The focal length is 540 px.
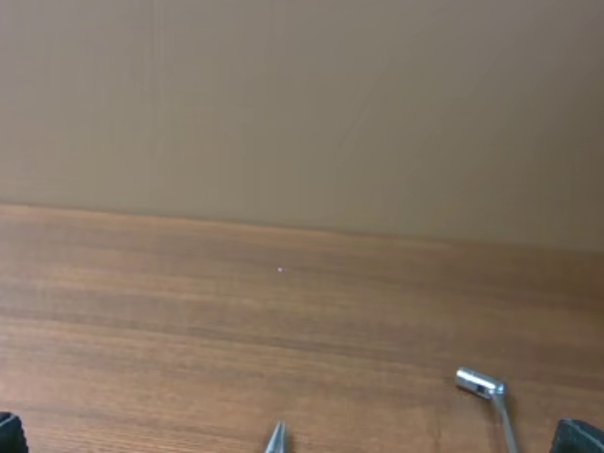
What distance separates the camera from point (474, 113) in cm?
57.7

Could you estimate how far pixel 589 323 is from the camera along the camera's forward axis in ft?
1.595

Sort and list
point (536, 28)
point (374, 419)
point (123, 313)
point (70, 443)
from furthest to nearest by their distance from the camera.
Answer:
point (536, 28) → point (123, 313) → point (374, 419) → point (70, 443)

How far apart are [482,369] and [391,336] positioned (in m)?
0.076

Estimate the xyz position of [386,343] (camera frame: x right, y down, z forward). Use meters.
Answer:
(0.069, 0.096, 0.438)

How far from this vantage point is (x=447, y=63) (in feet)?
1.834

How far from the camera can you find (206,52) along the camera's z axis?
572mm

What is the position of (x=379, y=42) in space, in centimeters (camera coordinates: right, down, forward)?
(7.9, -18.7, 55.6)

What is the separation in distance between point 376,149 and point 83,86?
33.4 centimetres

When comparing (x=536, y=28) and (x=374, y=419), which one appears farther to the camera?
(x=536, y=28)

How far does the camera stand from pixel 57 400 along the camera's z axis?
353 millimetres

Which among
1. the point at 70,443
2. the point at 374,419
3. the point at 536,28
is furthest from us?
the point at 536,28

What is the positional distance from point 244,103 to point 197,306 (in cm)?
24.0

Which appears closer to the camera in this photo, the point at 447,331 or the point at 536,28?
the point at 447,331

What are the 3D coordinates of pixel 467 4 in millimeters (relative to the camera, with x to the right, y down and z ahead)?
(161, -217, 534)

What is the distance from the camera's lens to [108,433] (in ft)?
1.079

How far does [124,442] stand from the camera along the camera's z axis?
0.324m

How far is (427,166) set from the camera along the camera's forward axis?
60.5 cm

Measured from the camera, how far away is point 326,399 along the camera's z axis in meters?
0.373

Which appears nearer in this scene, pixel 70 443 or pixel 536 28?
pixel 70 443

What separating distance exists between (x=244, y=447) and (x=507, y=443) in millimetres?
170

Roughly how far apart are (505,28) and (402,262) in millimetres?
254

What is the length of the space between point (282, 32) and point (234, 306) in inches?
11.29
